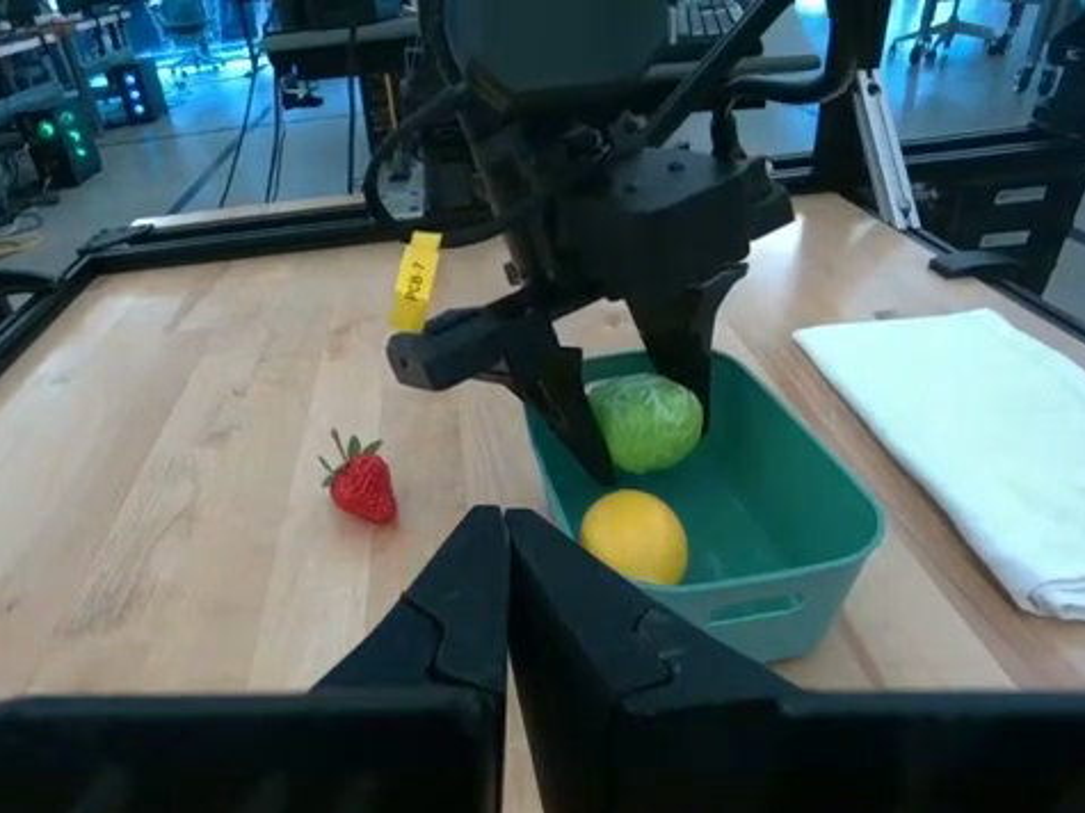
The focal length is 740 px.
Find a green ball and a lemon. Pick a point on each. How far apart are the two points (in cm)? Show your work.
Green ball: pixel (647, 407), depth ≈ 31.0 cm
Lemon: pixel (631, 533), depth ≈ 28.3 cm
Gap in the image plane ≈ 5.0 cm
Depth gap = 31.0 - 28.3 = 2.7 cm
Total distance = √(gap in the image plane² + depth gap²) = √(5.0² + 2.7²) = 5.7 cm
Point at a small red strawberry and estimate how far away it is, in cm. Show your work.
Location: (357, 483)
Edge pixels: (325, 484), (387, 470)
Apparent span = √((387 - 325)² + (484 - 470)²) = 64 px
Real span ≈ 3.2 cm
Depth = focal length · real span / apparent span = 740 · 3.2 / 64 = 37.0 cm
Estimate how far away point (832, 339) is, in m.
0.457
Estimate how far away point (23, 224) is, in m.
3.720
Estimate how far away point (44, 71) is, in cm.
443.1
